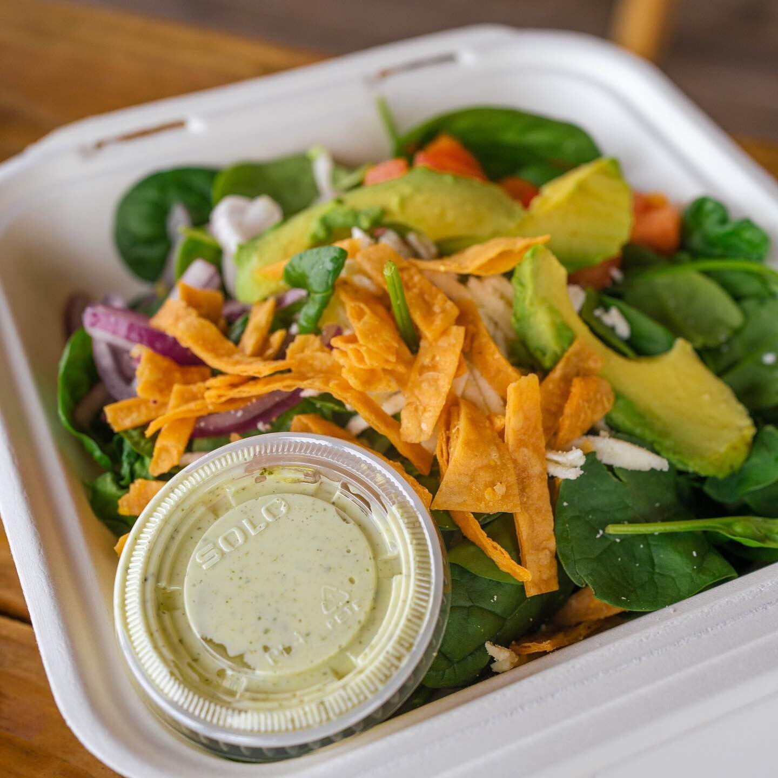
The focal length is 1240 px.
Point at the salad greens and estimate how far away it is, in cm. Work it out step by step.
Pixel: (155, 215)
Endpoints: (125, 263), (198, 167)
Size in the image = sqrt((198 - 125)^2 + (263 - 167)^2) = 121 px
Real size ≈ 3.6 cm
Depth = focal length * real size / size in the image = 1240 * 3.6 / 121 = 36.9 cm
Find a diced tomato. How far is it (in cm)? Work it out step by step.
Pixel: (449, 158)
Endpoints: (417, 151), (485, 173)
Size in the image = sqrt((485 - 417)^2 + (173 - 151)^2) = 71 px
Real size ≈ 2.2 cm
Depth = focal length * real size / size in the image = 1240 * 2.2 / 71 = 38.4 cm
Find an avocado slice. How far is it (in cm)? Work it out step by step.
Pixel: (398, 205)
Endpoints: (235, 256), (517, 202)
Size in the image = sqrt((517 - 235)^2 + (256 - 202)^2) = 287 px
Real size ≈ 7.6 cm
Depth = focal length * real size / size in the image = 1240 * 7.6 / 287 = 32.8 cm
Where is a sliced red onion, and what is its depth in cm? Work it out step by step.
Pixel: (133, 333)
Endpoints: (85, 313), (200, 361)
Size in the image = sqrt((200 - 85)^2 + (361 - 313)^2) = 125 px
Real size ≈ 3.2 cm
Depth = focal length * real size / size in the image = 1240 * 3.2 / 125 = 31.7 cm
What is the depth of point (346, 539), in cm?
26.6
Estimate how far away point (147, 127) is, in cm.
37.9
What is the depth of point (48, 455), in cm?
30.5
